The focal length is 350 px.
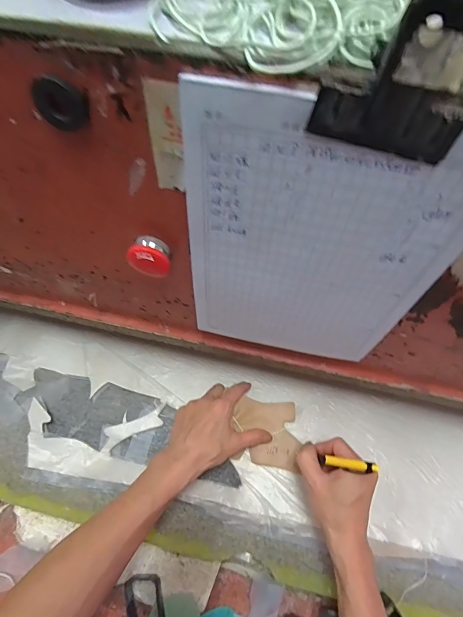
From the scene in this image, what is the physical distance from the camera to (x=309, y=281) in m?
0.296

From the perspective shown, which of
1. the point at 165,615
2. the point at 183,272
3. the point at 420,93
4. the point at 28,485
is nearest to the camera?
the point at 420,93

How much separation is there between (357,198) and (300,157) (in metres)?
0.045

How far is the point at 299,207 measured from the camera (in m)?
0.241

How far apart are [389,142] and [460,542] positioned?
0.500 m

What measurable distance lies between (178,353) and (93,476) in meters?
0.212

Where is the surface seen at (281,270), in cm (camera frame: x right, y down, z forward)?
(4.1, -3.0, 29.3)

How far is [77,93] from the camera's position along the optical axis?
0.703 ft

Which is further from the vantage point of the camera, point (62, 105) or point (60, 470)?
point (60, 470)

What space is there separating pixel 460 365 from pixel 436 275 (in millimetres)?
174

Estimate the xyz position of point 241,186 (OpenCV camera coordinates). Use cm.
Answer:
(0.7, -8.0, 23.8)

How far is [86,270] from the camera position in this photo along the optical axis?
0.385m

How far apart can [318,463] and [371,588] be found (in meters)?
0.131

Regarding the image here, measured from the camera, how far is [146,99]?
21.0 cm

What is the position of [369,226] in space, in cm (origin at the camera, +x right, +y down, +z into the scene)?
(9.2, -5.4, 24.0)

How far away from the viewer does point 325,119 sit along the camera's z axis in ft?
0.626

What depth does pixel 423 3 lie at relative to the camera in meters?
0.150

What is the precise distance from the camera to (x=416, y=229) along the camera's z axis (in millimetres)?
237

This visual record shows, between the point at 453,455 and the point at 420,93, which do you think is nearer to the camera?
the point at 420,93

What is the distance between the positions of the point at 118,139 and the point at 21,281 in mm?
289

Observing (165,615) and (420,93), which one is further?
(165,615)

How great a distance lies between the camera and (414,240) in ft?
0.800

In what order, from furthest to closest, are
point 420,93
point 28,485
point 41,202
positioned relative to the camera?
1. point 28,485
2. point 41,202
3. point 420,93
